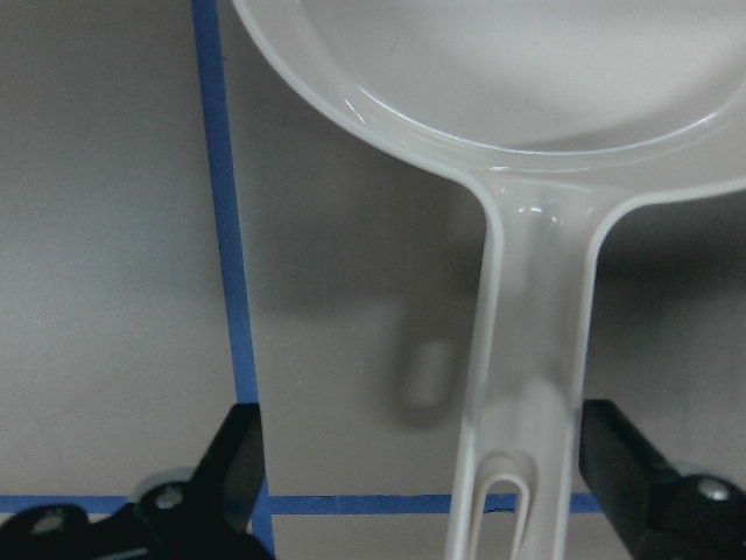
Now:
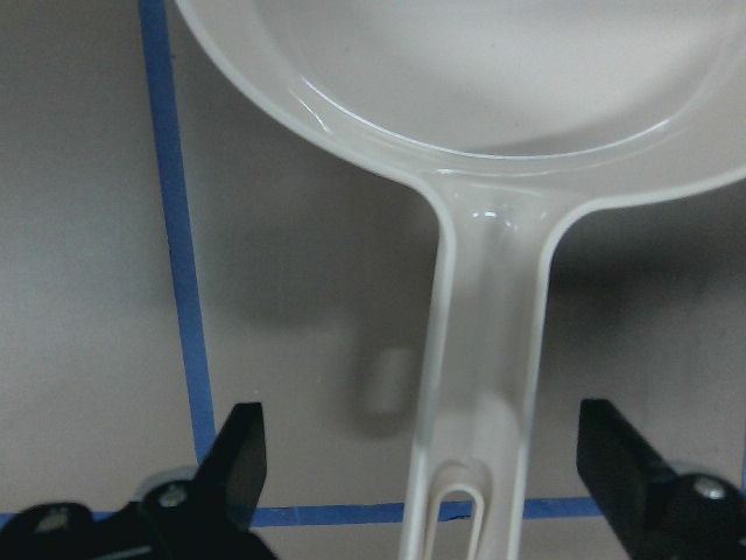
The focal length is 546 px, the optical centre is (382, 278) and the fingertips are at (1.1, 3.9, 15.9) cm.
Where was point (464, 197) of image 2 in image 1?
[510, 193]
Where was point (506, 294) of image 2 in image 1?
[553, 288]
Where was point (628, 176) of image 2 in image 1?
[674, 171]
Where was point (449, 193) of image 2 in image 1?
[495, 188]
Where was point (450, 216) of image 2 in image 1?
[497, 211]
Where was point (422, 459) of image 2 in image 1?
[470, 448]
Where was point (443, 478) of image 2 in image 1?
[489, 469]
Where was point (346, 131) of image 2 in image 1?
[392, 128]
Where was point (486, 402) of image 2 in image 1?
[532, 394]
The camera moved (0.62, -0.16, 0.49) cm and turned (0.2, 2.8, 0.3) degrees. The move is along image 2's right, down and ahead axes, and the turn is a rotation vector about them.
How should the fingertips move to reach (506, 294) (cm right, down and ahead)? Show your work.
Same point in image 1: (553, 288)
Lens distortion: small
Without the rotation = (553, 288) rotated by (-0.2, -2.8, -0.3) degrees = (524, 289)
Parallax in x = 524 - 506 = 18 px
Pixels from centre = 524 - 382 = 142 px
Depth = (focal length * move right - pixels from centre * move ahead) / parallax = (546 * 0.62 - 142 * 0.49) / 18 = (338.52 - 69.58) / 18 = 268.94 / 18 = 14.9 cm
Right of the camera = (x - centre x) * depth / focal length = (506 - 382) * 14.9 / 546 = 3.4 cm
Down from the camera = (y - centre y) * depth / focal length = (294 - 278) * 14.9 / 546 = 0.4 cm
From the fingertips = (right, down, depth) - fingertips = (3.4, 0.4, 14.9) - (1.1, 3.9, 15.9) = (2.3, -3.5, -1.0) cm
Between the fingers? no
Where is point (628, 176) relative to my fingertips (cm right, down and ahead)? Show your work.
Same point in image 1: (674, 171)
Lens distortion: small
Without the rotation = (674, 171) rotated by (-0.2, -2.8, -0.3) degrees = (640, 174)
Parallax in x = 640 - 628 = 12 px
Pixels from centre = 640 - 382 = 258 px
Depth = (focal length * move right - pixels from centre * move ahead) / parallax = (546 * 0.62 - 258 * 0.49) / 12 = (338.52 - 126.42) / 12 = 212.1 / 12 = 17.7 cm
Right of the camera = (x - centre x) * depth / focal length = (628 - 382) * 17.7 / 546 = 8.0 cm
Down from the camera = (y - centre y) * depth / focal length = (176 - 278) * 17.7 / 546 = -3.3 cm
From the fingertips = (right, down, depth) - fingertips = (8.0, -3.3, 17.7) - (1.1, 3.9, 15.9) = (6.9, -7.2, 1.8) cm
Between the fingers? no
